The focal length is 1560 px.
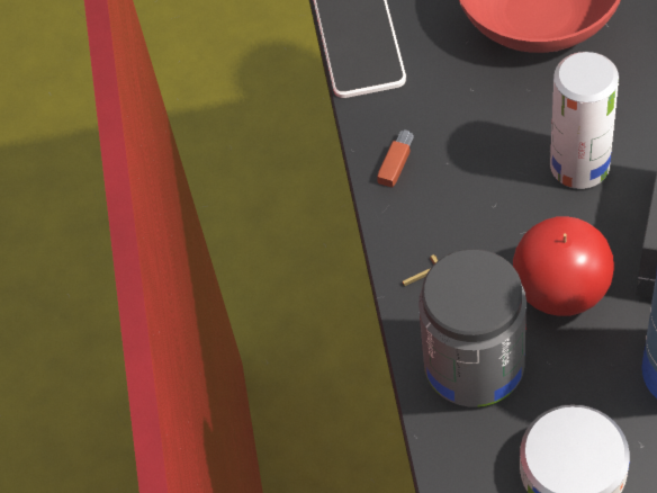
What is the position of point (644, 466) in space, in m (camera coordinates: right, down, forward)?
(0.252, 0.176, 1.239)

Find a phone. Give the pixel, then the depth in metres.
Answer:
(358, 35), 1.495 metres

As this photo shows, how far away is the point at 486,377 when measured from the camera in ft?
4.045

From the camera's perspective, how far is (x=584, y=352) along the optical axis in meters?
1.299

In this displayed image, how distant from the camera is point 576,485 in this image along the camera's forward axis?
1.199 metres

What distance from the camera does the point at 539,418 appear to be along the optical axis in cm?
123.4

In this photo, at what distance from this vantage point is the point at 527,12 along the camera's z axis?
1.495 meters

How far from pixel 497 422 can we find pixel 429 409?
5.8 cm

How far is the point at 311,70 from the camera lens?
8.436 feet

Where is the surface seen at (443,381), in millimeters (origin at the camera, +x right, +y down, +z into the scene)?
(93, 109, 1255)

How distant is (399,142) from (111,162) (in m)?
0.289

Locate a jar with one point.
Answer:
(473, 328)

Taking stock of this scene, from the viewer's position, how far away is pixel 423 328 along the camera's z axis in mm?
1218

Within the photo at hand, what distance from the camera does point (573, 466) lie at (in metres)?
1.207
